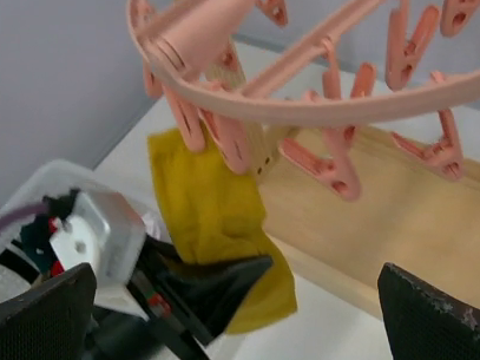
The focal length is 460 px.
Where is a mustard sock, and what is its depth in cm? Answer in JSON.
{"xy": [211, 204], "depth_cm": 33.2}
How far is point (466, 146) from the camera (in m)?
0.671
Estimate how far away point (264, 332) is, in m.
0.604
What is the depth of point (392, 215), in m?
0.638
